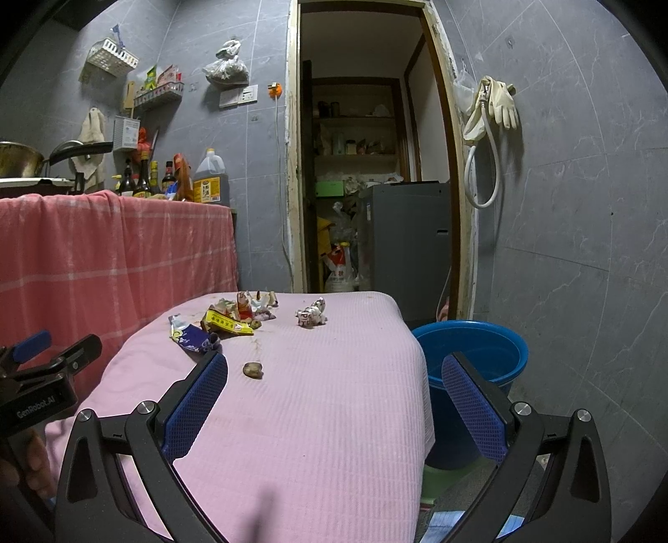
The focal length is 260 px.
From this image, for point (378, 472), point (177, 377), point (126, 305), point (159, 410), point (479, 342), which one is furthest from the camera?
point (479, 342)

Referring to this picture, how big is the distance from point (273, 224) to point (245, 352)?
73.5 cm

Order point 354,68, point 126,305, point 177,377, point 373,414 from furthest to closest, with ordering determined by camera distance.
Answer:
1. point 354,68
2. point 126,305
3. point 177,377
4. point 373,414

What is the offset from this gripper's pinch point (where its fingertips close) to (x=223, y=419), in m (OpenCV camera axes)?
(-0.094, 0.085, 0.055)

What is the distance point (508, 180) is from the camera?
77.0 centimetres

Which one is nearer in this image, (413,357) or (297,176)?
(413,357)

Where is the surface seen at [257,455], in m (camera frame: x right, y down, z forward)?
(-0.055, 0.132, 0.152)

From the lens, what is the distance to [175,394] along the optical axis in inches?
2.81

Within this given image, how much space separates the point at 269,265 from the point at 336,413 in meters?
0.836

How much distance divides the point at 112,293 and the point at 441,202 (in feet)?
4.767

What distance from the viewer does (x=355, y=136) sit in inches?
81.05

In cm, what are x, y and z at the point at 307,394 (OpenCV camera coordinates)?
(-2.2, 10.8, 22.1)

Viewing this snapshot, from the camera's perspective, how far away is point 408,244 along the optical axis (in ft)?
4.344

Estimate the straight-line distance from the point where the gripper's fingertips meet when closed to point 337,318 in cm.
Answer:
27.5

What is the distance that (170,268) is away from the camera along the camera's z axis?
511 millimetres

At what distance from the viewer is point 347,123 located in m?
2.031

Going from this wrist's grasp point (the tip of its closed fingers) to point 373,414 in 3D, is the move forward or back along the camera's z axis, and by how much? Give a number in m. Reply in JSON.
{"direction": "forward", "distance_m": 0.071}

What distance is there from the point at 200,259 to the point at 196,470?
0.619m

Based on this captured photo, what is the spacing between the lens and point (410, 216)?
129.5 centimetres

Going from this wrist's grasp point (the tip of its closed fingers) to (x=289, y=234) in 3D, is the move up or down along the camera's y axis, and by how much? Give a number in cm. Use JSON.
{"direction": "up", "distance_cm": 20.2}

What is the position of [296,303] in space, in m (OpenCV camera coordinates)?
(-0.069, 0.050, 0.511)

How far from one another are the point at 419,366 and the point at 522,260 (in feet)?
2.516

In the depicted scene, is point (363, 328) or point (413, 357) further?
point (363, 328)

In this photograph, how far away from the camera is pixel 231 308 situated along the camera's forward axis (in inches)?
15.66

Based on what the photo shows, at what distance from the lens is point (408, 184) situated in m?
1.262

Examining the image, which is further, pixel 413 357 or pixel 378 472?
pixel 413 357

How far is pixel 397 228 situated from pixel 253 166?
2.573 feet
